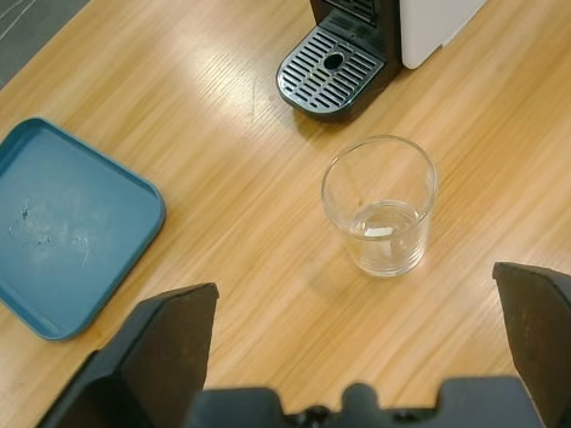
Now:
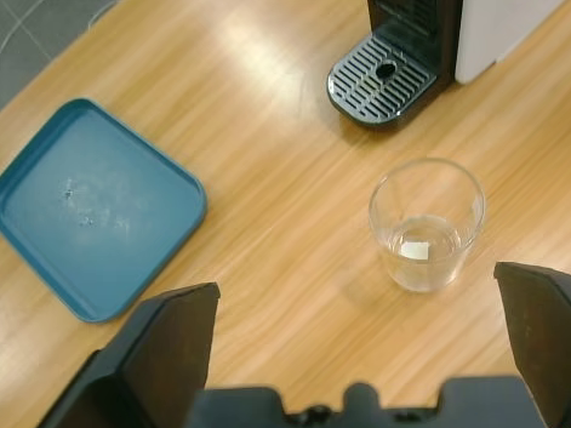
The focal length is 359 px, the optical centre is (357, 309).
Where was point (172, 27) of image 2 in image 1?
[122, 40]
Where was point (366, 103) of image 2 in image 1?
[317, 95]
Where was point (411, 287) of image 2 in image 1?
[378, 274]
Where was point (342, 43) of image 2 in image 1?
[289, 41]
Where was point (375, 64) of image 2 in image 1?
[322, 57]
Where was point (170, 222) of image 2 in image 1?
[129, 231]
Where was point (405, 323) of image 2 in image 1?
[374, 309]
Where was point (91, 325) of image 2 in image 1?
[55, 343]
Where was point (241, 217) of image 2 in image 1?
[202, 220]
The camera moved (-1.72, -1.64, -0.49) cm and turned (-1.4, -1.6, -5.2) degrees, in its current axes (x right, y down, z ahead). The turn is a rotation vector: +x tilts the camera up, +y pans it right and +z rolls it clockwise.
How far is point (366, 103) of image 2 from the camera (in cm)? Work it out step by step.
Same point in image 1: (317, 95)
Lens distortion: small
Corrected for the turn = (317, 95) rotated by (1.4, 1.6, 5.2) degrees = (347, 81)
Shift in y = 81 - 103 = -22 px
Pixels from centre = 81 - 309 = -228 px
Depth = (focal length · move down - pixels from centre · move ahead) / shift = (359 · (-1.64) - (-228) · (-0.49)) / (-22) = (-588.76 - 111.72) / (-22) = -700.48 / (-22) = 31.8 cm
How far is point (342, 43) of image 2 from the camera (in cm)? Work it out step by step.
Same point in image 1: (289, 41)
Lens distortion: small
Corrected for the turn = (289, 41) rotated by (1.4, 1.6, 5.2) degrees = (323, 23)
Shift in y = 23 - 43 = -20 px
Pixels from centre = 23 - 309 = -286 px
Depth = (focal length · move down - pixels from centre · move ahead) / shift = (359 · (-1.64) - (-286) · (-0.49)) / (-20) = (-588.76 - 140.14) / (-20) = -728.9 / (-20) = 36.4 cm
